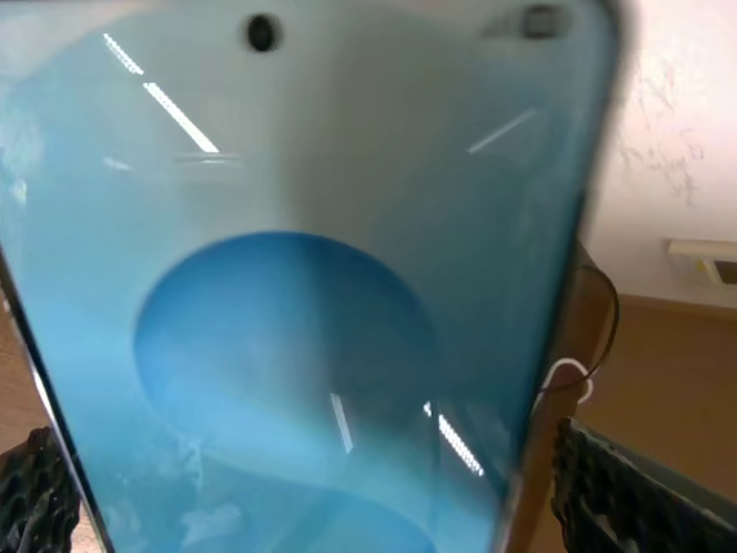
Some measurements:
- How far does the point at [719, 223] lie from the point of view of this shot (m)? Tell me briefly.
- Close to 0.710 m.
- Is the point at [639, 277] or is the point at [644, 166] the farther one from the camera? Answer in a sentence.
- That would be the point at [639, 277].
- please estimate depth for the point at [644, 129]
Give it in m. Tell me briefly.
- Estimated at 0.604 m.
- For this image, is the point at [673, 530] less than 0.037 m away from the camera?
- no
